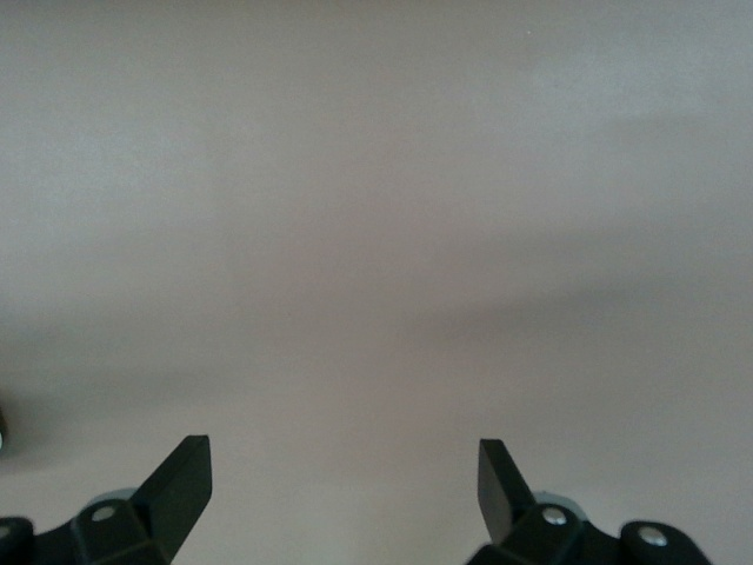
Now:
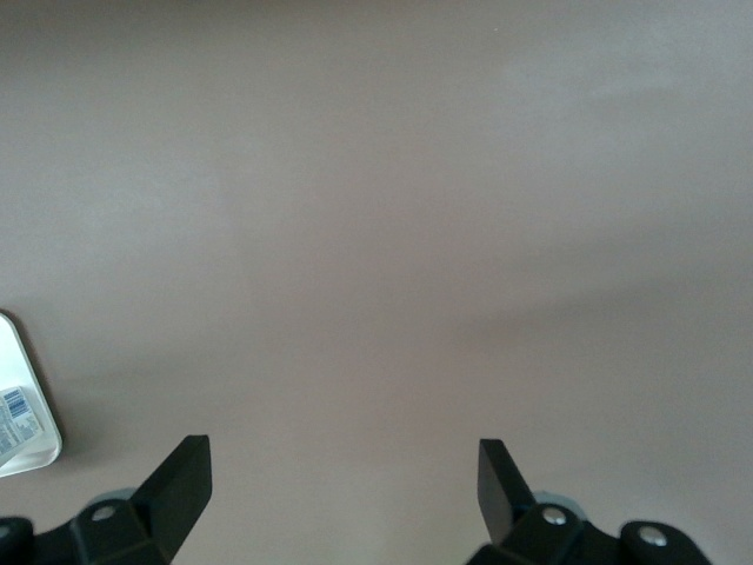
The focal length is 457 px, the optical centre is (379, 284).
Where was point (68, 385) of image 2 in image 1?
[15, 377]
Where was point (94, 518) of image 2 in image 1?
on the gripper
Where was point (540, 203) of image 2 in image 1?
[553, 223]
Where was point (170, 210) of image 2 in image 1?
[148, 192]
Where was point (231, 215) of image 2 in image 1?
[218, 205]
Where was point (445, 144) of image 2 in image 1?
[461, 150]
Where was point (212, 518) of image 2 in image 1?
hidden
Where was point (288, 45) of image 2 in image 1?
[300, 20]
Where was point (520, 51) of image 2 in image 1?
[551, 59]
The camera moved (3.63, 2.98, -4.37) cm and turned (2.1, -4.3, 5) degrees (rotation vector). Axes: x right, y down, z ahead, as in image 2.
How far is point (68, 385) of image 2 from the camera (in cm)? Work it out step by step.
Same point in image 1: (15, 377)
Lens distortion: small
Corrected for the turn = (15, 377) rotated by (-2.1, 4.3, -5) degrees = (75, 418)
Disparity in y = 418 − 385 = 33 px
Pixels from centre = 418 − 284 = 134 px
Depth = (focal length × move down − pixels from centre × move ahead) / disparity = (457 × 2.98 − 134 × (-4.37)) / 33 = (1361.86 − (-585.58)) / 33 = 1947.44 / 33 = 59.0 cm
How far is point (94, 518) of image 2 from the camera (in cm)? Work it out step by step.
Same point in image 1: it moves with the camera, so can't triangulate
Depth by eye ≈ 10.3 cm
